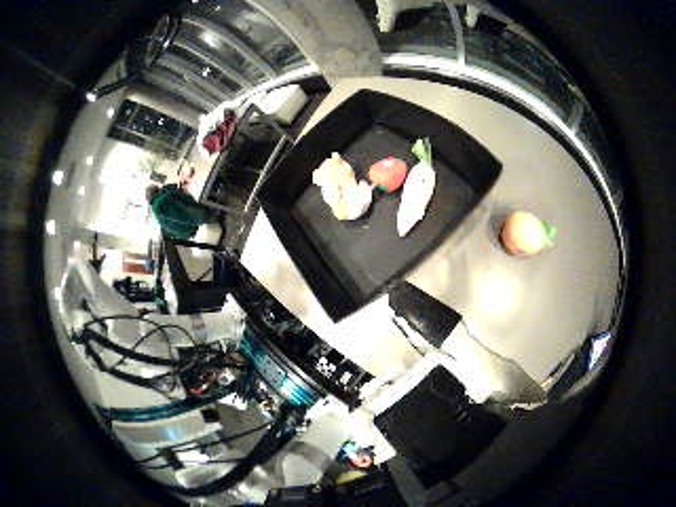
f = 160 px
What's the front-to-back distance from the spot at (x=273, y=387) to the spot at (x=288, y=144), relative to the camera? 116.5 cm
How far back from the lens is the spot at (x=279, y=229)? 35.1 cm
how much behind the spot at (x=275, y=334) is the spot at (x=216, y=163) 54.6 cm
